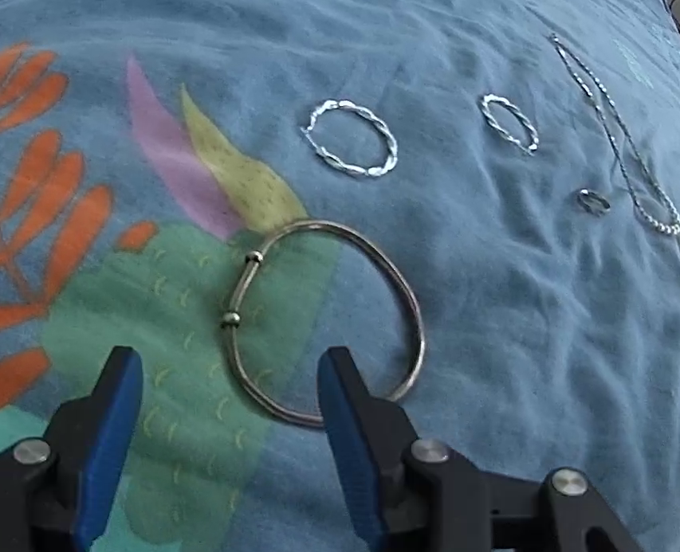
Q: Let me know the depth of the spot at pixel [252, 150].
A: approximately 0.17 metres
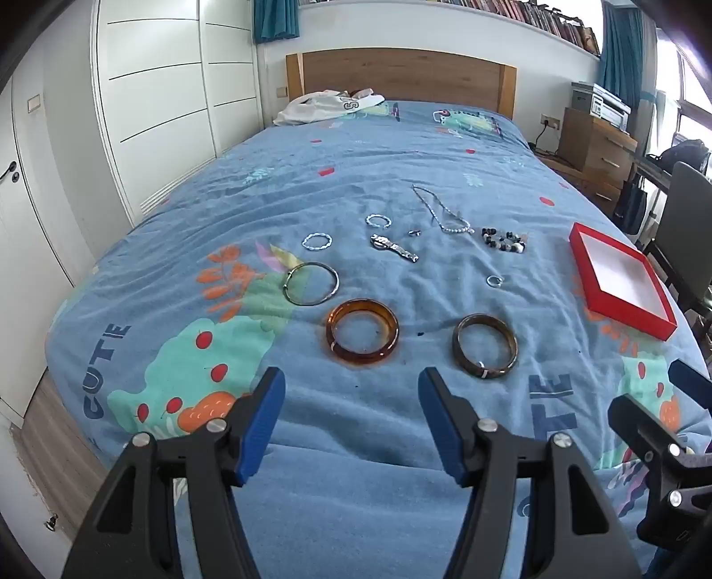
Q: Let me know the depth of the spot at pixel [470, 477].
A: approximately 0.06 metres
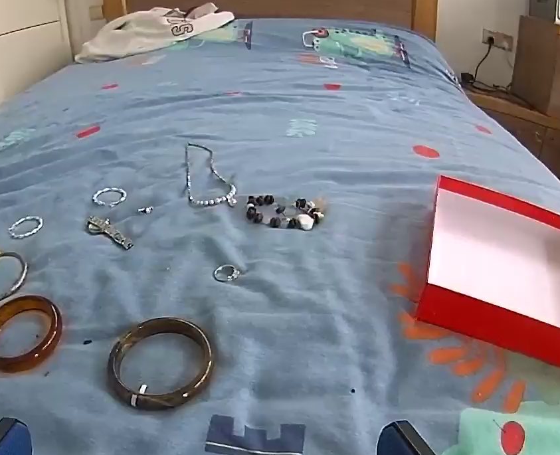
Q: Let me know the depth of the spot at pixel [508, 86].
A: approximately 1.80 metres
